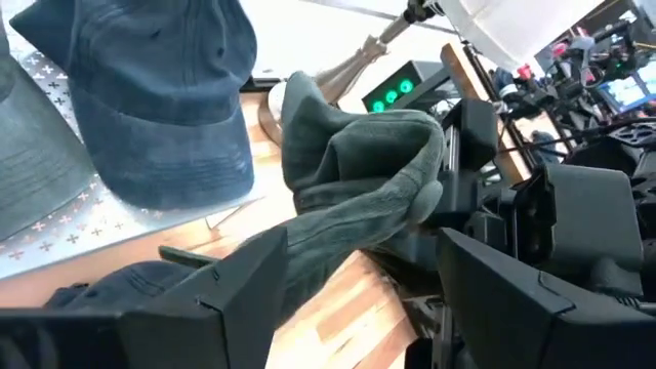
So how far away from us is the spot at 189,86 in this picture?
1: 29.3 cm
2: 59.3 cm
1

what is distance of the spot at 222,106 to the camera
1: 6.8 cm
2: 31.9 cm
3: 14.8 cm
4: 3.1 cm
2

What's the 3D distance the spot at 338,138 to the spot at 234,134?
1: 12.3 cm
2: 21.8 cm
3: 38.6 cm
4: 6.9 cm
2

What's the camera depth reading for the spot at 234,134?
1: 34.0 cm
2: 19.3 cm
1

